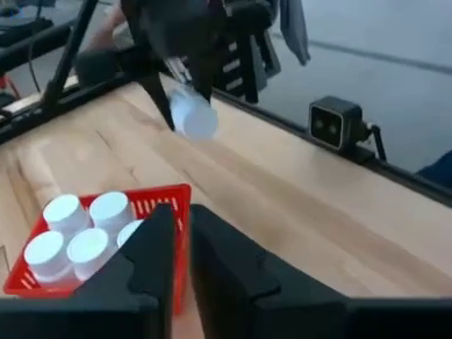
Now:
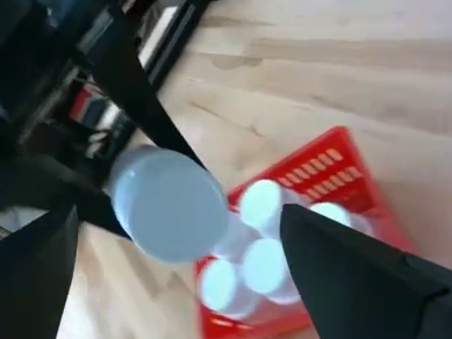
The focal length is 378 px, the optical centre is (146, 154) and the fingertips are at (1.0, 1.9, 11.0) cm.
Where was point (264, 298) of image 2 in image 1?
[72, 270]
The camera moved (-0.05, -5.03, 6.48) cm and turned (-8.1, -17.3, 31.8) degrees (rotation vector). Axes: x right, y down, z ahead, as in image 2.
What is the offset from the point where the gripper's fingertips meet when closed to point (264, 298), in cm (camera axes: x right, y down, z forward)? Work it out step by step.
Same point in image 1: (72, 270)
Lens distortion: small
Corrected for the turn = (72, 270) rotated by (8.1, 17.3, -31.8) degrees = (238, 207)
Shift in y = 207 - 298 = -91 px
Pixels from centre = 207 - 154 = 53 px
Depth = (focal length × move down - pixels from centre × move ahead) / shift = (378 × (-5.03) - 53 × 6.48) / (-91) = (-1901.34 - 343.44) / (-91) = -2244.78 / (-91) = 24.7 cm
Right of the camera ≈ 7.8 cm
Down from the camera ≈ 9.5 cm
Offset = (right, down, depth) - fingertips = (7.8, 9.5, 24.7) - (1.0, 1.9, 11.0) = (6.8, 7.6, 13.7) cm
Between the fingers? no
